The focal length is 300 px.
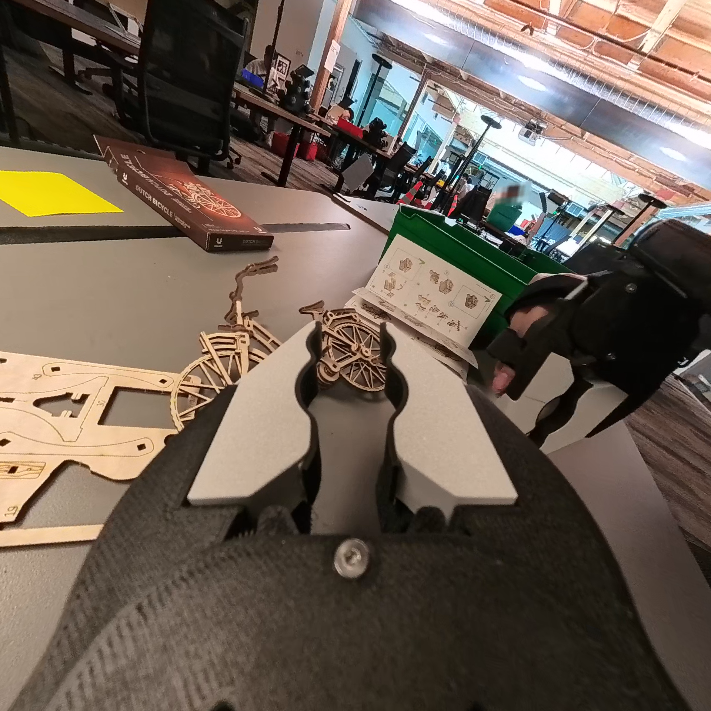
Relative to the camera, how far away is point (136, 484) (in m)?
0.07

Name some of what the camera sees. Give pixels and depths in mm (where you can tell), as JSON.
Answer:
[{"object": "yellow sheet", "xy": [50, 192], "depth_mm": 271}, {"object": "plywood part sheet", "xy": [57, 415], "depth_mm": 142}, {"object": "instruction booklet", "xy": [431, 304], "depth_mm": 407}, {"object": "green bin", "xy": [461, 250], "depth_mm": 426}, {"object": "grey table", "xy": [115, 292], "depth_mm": 215}, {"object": "wooden bicycle model", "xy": [346, 357]}]

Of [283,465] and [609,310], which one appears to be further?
[609,310]

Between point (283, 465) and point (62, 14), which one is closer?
point (283, 465)

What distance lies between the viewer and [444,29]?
15.599 ft

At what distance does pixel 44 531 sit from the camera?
110mm

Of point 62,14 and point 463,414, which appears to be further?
point 62,14

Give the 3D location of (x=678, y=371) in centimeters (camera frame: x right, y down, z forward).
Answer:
(497.4, 24.3, 459.8)

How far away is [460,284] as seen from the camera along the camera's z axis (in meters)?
0.40

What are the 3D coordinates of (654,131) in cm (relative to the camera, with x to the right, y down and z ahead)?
(409.8, -307.2, 409.3)

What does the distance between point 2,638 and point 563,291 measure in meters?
0.31

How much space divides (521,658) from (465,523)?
0.02m

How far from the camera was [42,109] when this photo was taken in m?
2.15

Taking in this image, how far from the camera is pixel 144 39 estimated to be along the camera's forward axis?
1.31 m

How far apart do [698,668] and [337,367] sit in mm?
299

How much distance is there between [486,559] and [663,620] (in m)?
0.29

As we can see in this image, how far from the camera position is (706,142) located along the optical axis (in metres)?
3.85

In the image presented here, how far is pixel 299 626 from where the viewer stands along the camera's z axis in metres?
0.04
